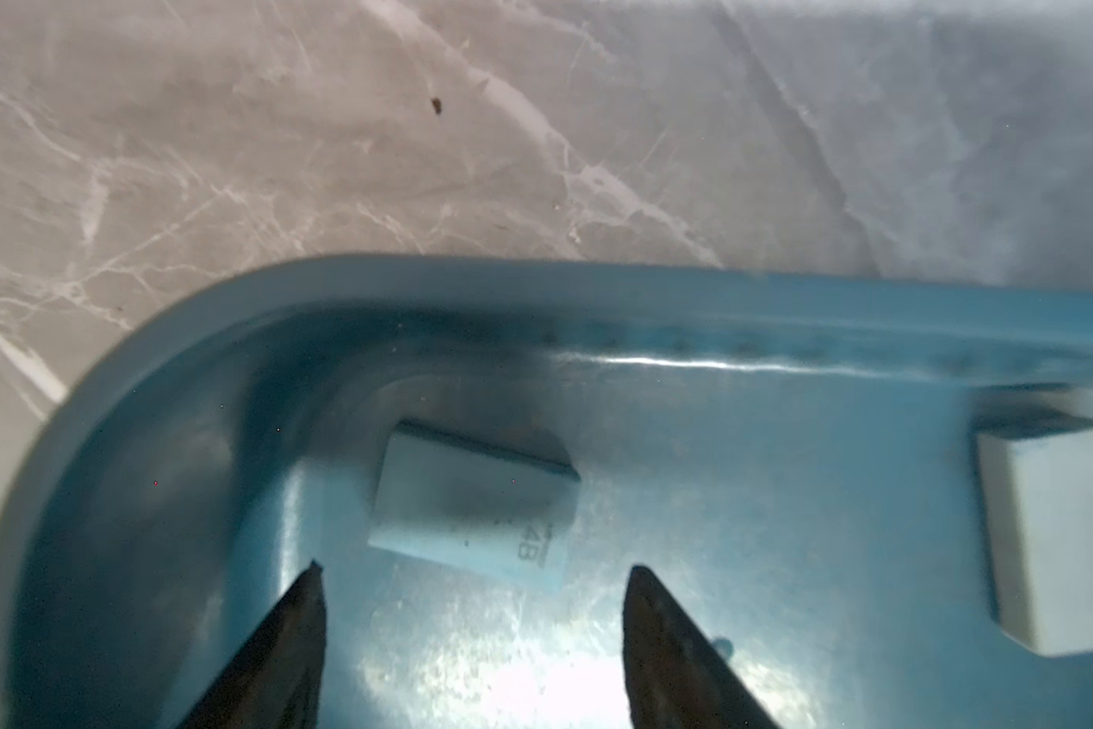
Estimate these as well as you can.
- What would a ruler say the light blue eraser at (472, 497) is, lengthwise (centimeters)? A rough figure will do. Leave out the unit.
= 4
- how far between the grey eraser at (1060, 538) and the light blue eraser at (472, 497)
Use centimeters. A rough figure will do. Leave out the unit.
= 13
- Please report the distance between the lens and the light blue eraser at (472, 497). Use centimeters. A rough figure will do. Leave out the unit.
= 11
